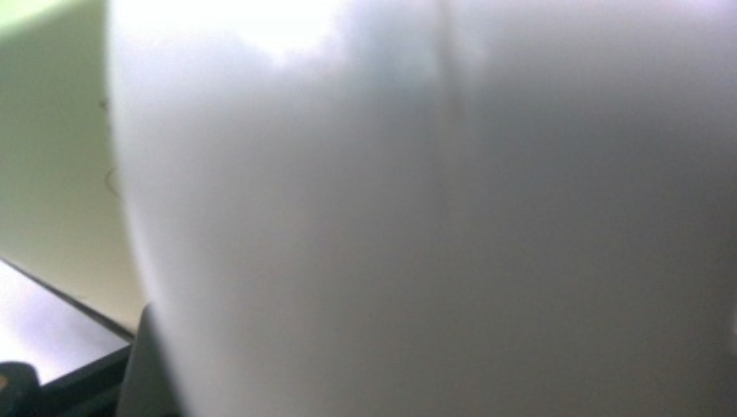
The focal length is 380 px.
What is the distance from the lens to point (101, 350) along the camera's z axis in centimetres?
21.6

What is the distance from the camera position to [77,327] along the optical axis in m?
0.23

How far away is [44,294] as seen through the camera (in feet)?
0.79

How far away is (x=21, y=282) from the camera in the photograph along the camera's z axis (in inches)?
9.73

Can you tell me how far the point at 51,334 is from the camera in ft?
0.73
